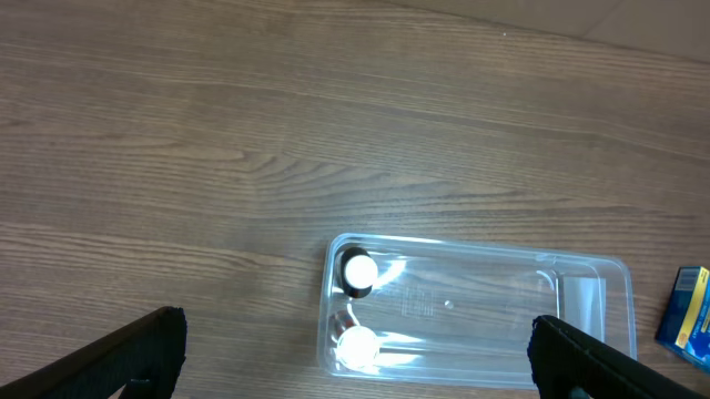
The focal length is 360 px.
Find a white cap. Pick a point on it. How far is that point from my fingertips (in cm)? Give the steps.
Where the fingertips would meet: pixel (353, 328), depth ≈ 9.5 cm
White cap: pixel (361, 266), depth ≈ 32.5 cm
Ahead = object depth - fingertip depth = 32.5 - 9.5 = 23.0 cm
Right of the fingertips ≈ 0.5 cm
Down from the fingertips ≈ 2.6 cm
Total distance = √(ahead² + right² + down²) = √(23.0² + 0.5² + 2.6²) = 23.2 cm
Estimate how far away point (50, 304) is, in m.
0.389
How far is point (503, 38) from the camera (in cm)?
53.9
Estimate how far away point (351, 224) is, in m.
0.450
